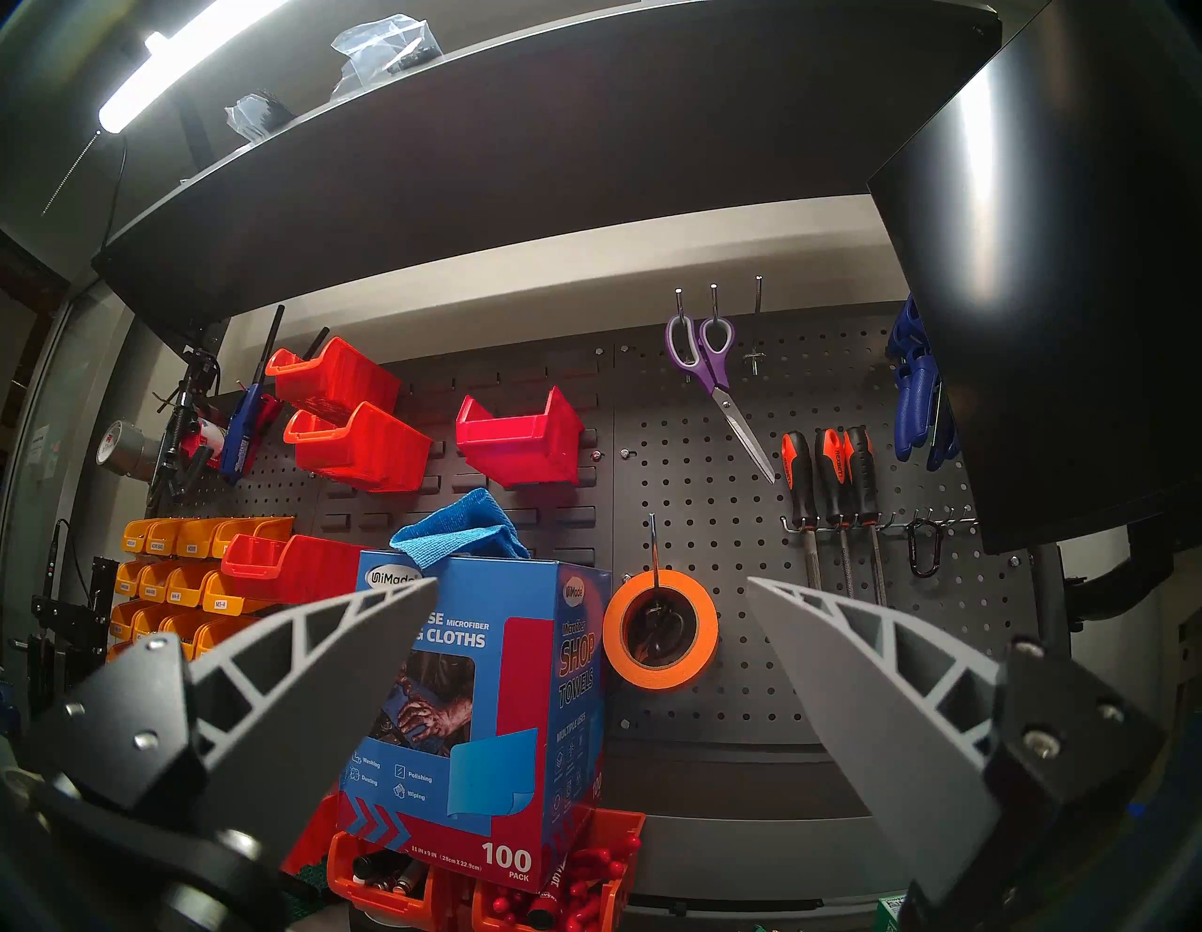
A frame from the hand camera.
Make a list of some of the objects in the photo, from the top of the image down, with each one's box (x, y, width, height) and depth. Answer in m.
clear plastic bag: [331, 14, 111, 87]; 0.442 m
clear plastic bag: [225, 92, 70, 50]; 0.485 m
purple scissors: [665, 285, 111, 198]; 0.479 m
red plastic bin: [265, 337, 137, 88]; 0.549 m
red plastic bin: [456, 387, 128, 101]; 0.455 m
red plastic bin: [283, 402, 149, 91]; 0.521 m
screwdriver: [843, 425, 44, 181]; 0.465 m
screwdriver: [814, 428, 41, 170]; 0.464 m
screwdriver: [781, 431, 41, 159]; 0.474 m
blue microfiber cloth: [390, 489, 140, 81]; 0.419 m
yellow plastic bin: [175, 518, 54, 41]; 0.611 m
red plastic bin: [222, 534, 144, 70]; 0.472 m
blue cardboard box: [339, 551, 271, 340]; 0.304 m
yellow plastic bin: [138, 560, 42, 43]; 0.627 m
yellow plastic bin: [166, 561, 54, 47]; 0.609 m
orange tape roll: [603, 569, 115, 122]; 0.416 m
yellow plastic bin: [201, 573, 71, 43]; 0.556 m

